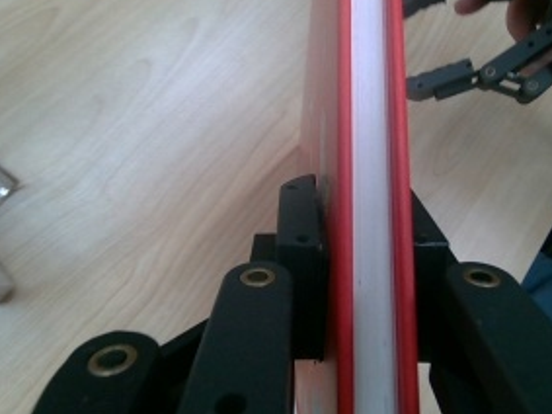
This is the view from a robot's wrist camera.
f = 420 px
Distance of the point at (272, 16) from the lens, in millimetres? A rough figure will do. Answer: 336 millimeters from the camera.
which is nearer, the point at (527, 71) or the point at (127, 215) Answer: Going with the point at (527, 71).
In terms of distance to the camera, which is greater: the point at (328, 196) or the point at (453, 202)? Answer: The more distant is the point at (453, 202).
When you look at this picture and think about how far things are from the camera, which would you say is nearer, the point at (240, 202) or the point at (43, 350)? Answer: The point at (43, 350) is the nearer one.
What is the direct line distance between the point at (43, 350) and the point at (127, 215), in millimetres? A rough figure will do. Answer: My estimate is 93 millimeters.
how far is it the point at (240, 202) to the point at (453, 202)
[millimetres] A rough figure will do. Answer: Estimated: 187 millimeters.
